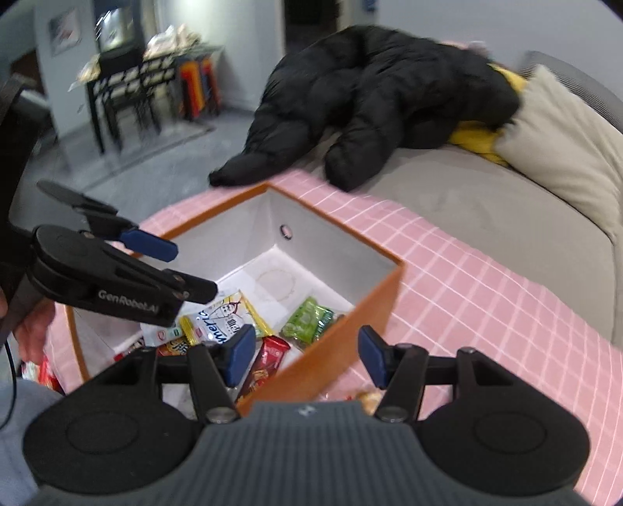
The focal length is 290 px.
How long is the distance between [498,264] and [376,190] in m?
0.282

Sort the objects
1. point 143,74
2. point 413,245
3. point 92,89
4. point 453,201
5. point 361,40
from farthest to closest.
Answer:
1. point 143,74
2. point 92,89
3. point 361,40
4. point 453,201
5. point 413,245

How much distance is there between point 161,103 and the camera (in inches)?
109.41

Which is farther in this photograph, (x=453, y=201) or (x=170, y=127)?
(x=170, y=127)

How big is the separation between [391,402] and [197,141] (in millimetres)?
2208

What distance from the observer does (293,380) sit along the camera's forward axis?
0.208 metres

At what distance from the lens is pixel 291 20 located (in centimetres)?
294.0

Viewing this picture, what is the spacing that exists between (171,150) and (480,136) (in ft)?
6.342

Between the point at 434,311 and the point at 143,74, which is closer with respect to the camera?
the point at 434,311

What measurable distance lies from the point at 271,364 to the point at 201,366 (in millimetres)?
228

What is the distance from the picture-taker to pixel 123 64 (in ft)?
5.239

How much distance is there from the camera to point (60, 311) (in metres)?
0.356

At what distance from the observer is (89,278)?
0.313 ft

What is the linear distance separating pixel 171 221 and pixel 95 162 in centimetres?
228.1

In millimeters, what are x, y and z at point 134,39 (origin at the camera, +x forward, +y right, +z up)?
(1922, -1768, 2276)

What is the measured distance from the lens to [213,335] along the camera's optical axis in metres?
0.300

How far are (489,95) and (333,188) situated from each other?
0.456 meters

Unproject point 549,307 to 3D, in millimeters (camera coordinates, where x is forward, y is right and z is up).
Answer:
(343, 387, -72)

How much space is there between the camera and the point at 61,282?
8.6 cm

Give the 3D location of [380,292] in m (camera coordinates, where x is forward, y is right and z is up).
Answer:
(0.243, 0.062, -0.026)

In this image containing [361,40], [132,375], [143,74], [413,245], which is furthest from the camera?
[143,74]

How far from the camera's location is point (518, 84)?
0.592 meters

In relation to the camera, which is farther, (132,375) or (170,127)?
(170,127)
